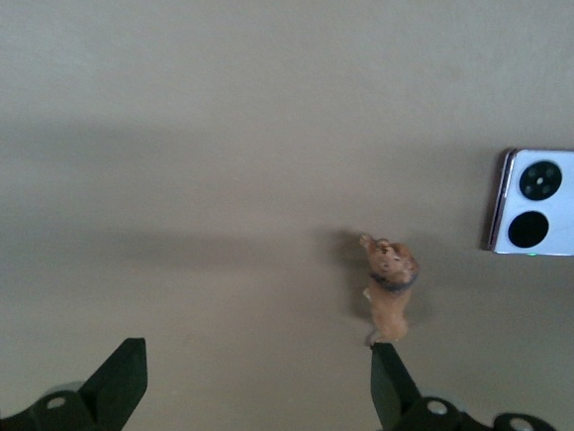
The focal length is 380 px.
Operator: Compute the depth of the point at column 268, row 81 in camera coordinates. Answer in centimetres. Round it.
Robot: 29
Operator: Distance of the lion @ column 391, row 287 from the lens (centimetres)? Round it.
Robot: 28
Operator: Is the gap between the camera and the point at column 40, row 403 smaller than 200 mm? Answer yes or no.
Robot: Yes.
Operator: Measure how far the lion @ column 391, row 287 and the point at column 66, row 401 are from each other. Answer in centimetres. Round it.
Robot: 22
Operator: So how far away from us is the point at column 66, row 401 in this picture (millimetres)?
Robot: 105
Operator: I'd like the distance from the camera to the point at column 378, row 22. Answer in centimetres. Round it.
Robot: 28
